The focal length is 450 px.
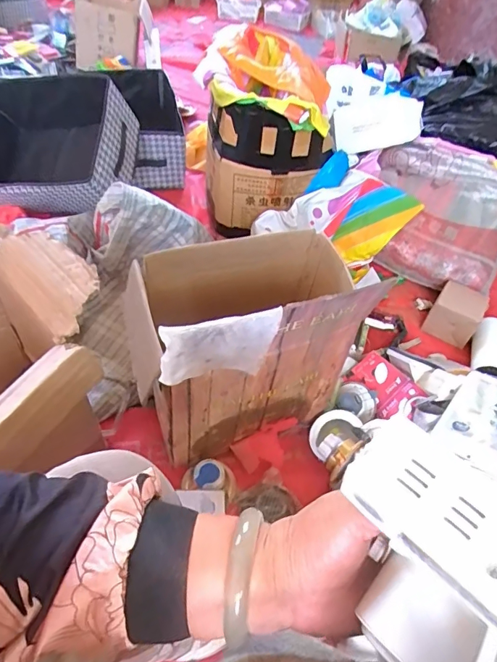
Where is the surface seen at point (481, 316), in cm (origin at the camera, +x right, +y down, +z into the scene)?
(57.6, -3.5, 110.6)

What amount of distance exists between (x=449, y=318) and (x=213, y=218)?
72.2 cm

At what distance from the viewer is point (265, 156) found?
1.116 m

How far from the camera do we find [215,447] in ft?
2.650

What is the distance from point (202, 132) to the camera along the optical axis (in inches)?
62.95

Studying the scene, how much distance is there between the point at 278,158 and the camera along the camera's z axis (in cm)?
111.4

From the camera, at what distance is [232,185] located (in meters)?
1.195

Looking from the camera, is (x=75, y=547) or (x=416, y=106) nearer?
(x=75, y=547)

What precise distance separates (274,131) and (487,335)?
0.705 meters

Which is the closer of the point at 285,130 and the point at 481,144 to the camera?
the point at 285,130

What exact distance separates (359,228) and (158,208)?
1.801 ft

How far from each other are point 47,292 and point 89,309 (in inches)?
21.16

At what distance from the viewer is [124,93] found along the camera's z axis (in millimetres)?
1653

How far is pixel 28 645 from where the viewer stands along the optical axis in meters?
0.249

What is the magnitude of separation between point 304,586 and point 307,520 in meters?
0.034

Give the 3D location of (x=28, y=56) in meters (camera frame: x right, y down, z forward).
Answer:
(-1.026, -1.283, 2.088)

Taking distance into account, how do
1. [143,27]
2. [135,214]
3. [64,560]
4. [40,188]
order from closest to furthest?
[64,560]
[135,214]
[40,188]
[143,27]

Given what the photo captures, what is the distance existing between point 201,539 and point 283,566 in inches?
1.98

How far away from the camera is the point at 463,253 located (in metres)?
1.169

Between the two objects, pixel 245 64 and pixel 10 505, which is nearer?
pixel 10 505

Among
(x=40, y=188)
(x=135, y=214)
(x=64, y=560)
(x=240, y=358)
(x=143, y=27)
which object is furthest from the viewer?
(x=143, y=27)

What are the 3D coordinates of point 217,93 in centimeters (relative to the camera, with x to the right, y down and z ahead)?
(-6.9, -53.2, 100.4)

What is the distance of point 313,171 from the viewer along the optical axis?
1174 millimetres
